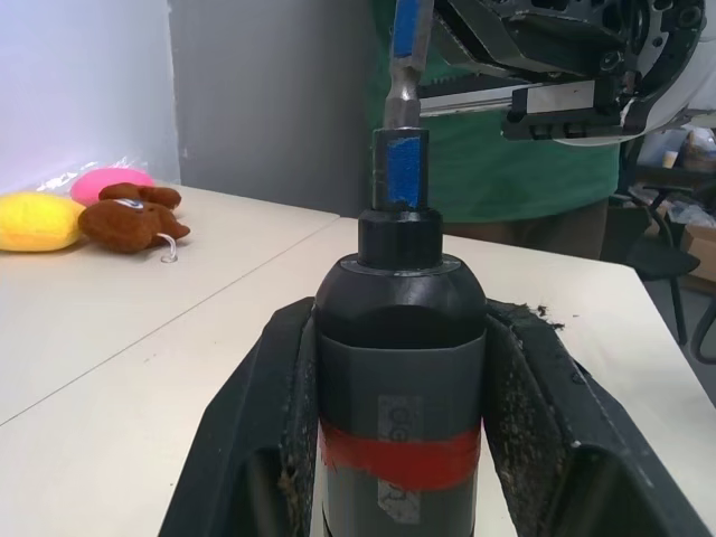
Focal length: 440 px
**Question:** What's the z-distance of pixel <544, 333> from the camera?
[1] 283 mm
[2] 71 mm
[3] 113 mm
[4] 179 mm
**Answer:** 2

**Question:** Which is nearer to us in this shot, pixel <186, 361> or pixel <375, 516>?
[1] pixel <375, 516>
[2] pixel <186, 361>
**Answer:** 1

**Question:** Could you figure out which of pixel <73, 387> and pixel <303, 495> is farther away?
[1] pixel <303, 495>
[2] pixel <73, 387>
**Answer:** 2

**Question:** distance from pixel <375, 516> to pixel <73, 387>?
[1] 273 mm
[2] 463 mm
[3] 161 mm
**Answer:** 1

